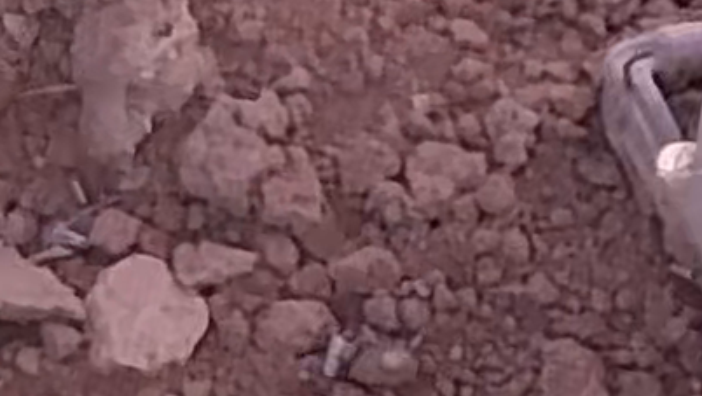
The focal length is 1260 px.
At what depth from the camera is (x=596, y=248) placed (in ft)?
1.732

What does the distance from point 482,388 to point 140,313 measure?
0.146m

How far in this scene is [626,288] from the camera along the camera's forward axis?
1.705 feet

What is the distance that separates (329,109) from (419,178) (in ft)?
0.171

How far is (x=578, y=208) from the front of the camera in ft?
1.736

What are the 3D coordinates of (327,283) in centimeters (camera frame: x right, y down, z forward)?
(-1.0, 3.6, 53.8)

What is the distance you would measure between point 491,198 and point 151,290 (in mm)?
148

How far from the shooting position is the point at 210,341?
53.5cm

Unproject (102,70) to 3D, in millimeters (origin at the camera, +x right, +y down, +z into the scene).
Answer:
(-97, -50, 486)

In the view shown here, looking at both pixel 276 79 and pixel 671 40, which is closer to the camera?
pixel 671 40

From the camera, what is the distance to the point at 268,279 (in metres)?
0.541

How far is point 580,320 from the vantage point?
0.522 meters

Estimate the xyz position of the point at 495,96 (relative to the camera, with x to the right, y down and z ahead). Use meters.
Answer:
(0.062, -0.043, 0.536)

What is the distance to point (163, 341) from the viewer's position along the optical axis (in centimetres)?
52.2

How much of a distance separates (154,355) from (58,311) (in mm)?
43

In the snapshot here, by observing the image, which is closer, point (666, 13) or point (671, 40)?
point (671, 40)

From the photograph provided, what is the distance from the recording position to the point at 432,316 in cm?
52.1

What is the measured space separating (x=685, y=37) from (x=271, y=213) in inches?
7.11

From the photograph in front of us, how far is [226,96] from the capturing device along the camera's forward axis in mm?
539

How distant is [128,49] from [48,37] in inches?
2.55
